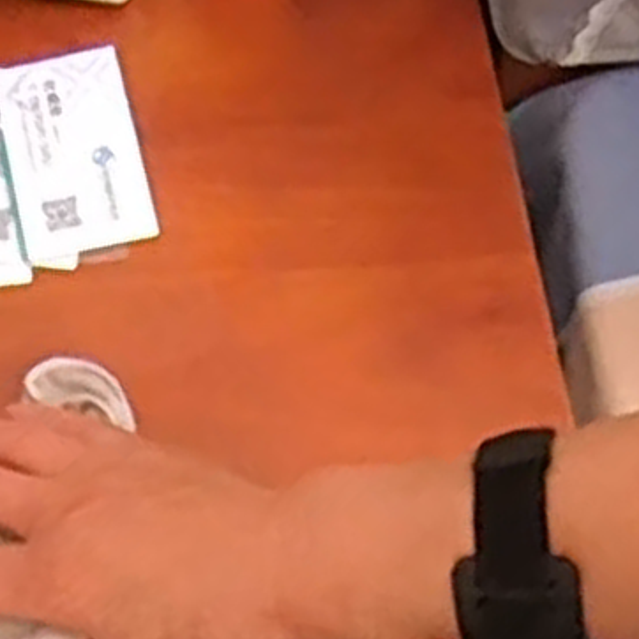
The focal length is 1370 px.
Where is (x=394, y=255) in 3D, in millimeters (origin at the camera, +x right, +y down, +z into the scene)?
(29, -25, 529)

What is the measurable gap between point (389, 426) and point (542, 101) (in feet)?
0.562

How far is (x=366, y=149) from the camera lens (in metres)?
0.550

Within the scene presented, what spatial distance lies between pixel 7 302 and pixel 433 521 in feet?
0.684

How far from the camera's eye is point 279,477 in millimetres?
493

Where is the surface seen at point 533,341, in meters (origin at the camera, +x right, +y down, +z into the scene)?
(0.080, 0.008, 0.518)

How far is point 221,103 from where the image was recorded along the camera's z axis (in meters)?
0.556

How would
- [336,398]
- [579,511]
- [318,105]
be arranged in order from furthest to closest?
[318,105]
[336,398]
[579,511]

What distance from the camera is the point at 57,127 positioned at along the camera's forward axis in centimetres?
54.7

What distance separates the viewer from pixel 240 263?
1.734ft

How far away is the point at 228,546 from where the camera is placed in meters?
0.410

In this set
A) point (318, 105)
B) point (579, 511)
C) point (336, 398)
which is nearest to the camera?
point (579, 511)

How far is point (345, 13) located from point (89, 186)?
0.435 feet

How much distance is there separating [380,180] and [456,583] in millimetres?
205

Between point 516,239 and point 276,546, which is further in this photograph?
point 516,239

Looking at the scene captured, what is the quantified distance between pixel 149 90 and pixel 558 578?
0.280 meters

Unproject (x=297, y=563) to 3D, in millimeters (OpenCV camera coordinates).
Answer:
(-7, 71, 400)

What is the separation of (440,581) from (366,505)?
0.031m

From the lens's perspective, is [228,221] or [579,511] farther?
[228,221]

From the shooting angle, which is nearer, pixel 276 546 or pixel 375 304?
pixel 276 546

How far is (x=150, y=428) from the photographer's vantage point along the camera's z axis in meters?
0.500

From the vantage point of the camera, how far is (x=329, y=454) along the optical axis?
497 millimetres

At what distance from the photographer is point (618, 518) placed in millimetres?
365
